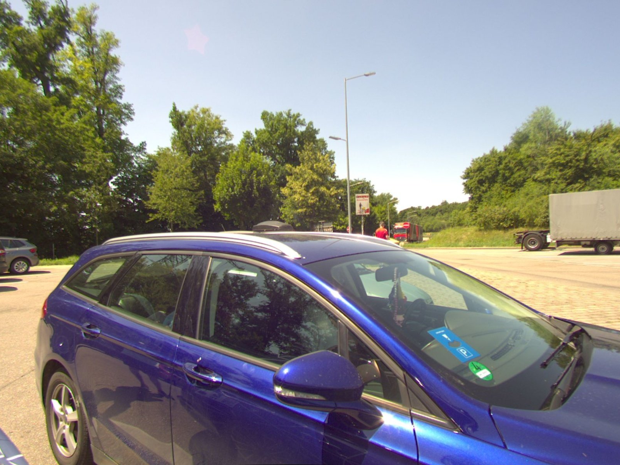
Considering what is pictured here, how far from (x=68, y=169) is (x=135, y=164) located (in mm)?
9694

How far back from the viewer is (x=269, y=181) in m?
36.9

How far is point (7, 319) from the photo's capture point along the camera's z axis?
684cm

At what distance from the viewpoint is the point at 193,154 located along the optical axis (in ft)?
141

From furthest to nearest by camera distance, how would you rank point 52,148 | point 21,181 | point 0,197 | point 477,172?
point 477,172
point 52,148
point 21,181
point 0,197

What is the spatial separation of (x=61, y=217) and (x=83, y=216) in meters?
1.54

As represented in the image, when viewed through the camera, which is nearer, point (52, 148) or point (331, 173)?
point (331, 173)

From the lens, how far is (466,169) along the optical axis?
50426mm

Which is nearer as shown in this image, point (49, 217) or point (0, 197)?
point (0, 197)

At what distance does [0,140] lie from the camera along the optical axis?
23.5 metres

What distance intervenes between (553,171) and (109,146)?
4207cm

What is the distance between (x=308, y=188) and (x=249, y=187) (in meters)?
11.4

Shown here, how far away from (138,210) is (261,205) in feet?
41.9

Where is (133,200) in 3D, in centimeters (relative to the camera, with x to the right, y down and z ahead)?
(-1905, -340, 4061)

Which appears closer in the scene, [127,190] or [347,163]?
[347,163]

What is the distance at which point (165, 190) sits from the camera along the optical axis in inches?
1227

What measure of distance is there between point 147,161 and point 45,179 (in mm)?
20701

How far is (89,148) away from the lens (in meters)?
29.2

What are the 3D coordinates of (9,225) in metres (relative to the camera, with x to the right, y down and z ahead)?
(-18.49, -0.41, 22.83)

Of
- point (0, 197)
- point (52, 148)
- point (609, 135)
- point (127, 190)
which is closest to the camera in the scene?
point (0, 197)

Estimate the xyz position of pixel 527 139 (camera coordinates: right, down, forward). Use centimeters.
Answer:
(2697, -1126, 4960)

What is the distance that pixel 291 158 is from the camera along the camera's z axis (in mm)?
71352

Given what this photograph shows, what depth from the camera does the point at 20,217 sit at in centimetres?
2788
